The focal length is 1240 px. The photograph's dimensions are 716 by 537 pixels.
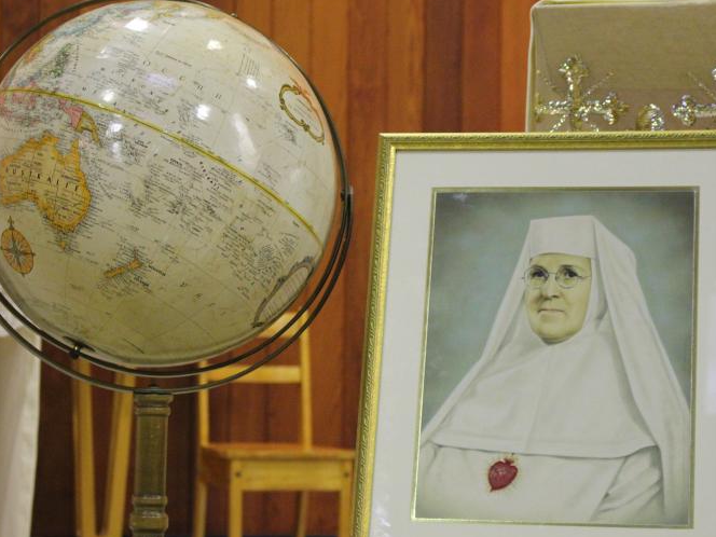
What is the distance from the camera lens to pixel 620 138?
1875 mm

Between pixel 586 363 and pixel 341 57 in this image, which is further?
pixel 341 57

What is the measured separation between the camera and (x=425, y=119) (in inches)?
194

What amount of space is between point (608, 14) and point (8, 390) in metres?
1.97

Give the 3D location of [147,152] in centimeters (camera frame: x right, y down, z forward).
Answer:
(-25, -14, 149)

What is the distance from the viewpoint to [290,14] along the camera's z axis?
193 inches

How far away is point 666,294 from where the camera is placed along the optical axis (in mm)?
1819

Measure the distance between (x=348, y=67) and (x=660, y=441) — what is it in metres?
3.35

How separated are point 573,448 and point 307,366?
2.72 m

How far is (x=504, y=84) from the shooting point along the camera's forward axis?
16.3 ft

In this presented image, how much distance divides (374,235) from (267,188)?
0.35m

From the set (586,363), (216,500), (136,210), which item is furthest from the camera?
(216,500)

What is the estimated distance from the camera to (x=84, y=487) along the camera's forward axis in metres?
3.99

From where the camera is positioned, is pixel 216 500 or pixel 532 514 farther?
pixel 216 500

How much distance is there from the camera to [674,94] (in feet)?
7.22

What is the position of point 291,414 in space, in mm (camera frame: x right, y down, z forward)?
(-259, 570, 4836)

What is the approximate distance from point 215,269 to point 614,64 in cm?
91

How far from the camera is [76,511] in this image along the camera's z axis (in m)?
4.57

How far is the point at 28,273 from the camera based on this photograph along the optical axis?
1.58 meters

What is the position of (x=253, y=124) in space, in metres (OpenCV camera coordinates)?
(-0.13, -0.18, 1.56)

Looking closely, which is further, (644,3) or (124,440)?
(124,440)

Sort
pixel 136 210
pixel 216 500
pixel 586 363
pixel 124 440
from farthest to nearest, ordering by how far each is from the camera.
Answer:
1. pixel 216 500
2. pixel 124 440
3. pixel 586 363
4. pixel 136 210

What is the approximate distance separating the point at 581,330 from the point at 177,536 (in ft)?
10.5
